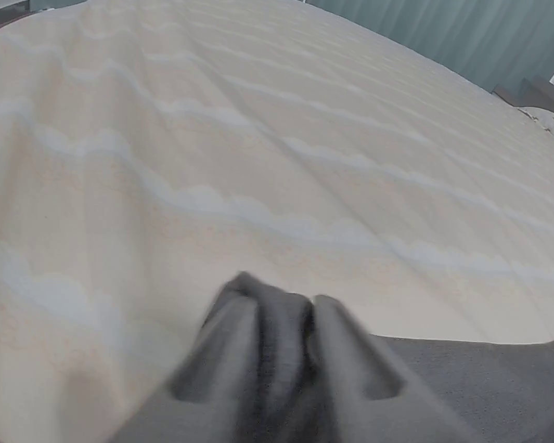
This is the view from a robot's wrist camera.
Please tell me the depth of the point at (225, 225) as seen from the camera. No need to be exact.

13 cm

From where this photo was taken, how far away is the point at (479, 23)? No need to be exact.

97 cm

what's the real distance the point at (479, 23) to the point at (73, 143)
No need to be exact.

179 cm

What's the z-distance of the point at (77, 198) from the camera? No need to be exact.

11 cm

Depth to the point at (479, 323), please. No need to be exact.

14 cm

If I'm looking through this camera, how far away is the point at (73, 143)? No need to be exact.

13 cm

